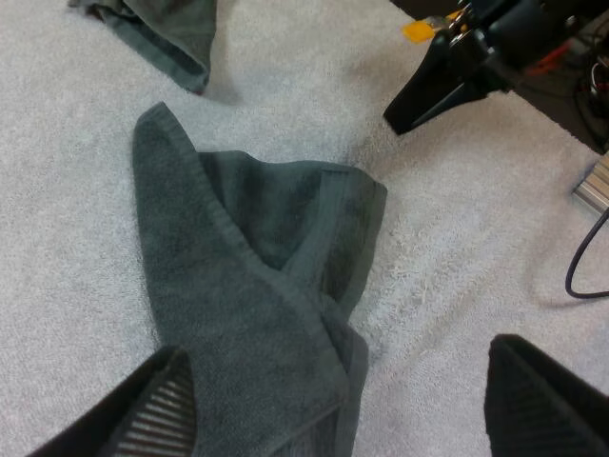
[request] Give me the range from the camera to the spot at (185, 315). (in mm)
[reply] Somewhere near 410 millimetres.
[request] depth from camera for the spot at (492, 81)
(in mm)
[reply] Maybe 377 millimetres.
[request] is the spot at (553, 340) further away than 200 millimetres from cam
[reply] Yes.
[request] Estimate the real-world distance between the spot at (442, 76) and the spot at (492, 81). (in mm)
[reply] My estimate is 33 millimetres.
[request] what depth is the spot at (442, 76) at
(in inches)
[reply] It's about 15.4 inches away.
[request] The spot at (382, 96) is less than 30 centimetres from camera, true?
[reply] No.
